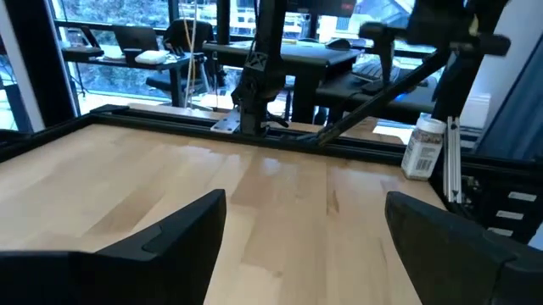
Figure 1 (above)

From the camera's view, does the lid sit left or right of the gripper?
right
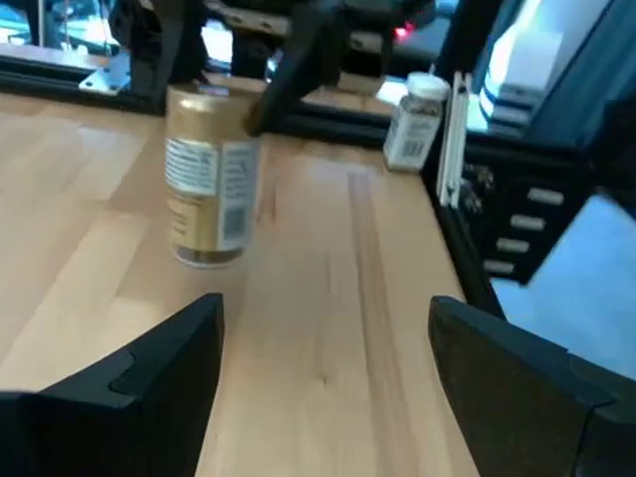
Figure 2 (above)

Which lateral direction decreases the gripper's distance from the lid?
right
